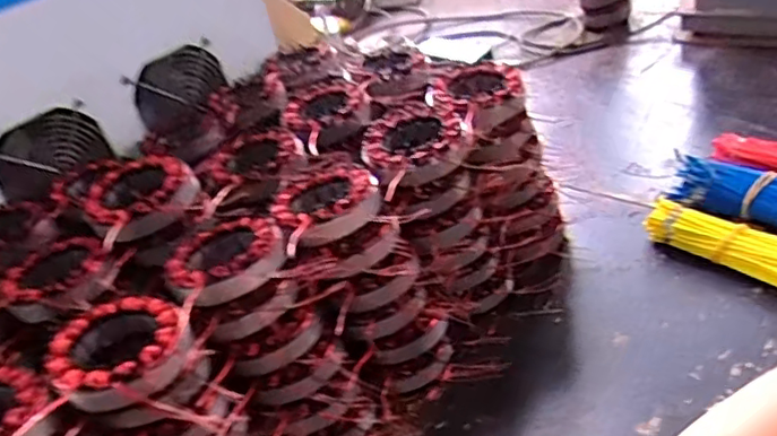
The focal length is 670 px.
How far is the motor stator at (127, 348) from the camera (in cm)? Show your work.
Endpoints: (46, 353), (190, 353)
Physical size ≈ 9.5 cm
Apparent size = 190 − 46 = 144 px
Distance = focal length × physical size / apparent size = 670 × 9.5 / 144 = 44.2 cm
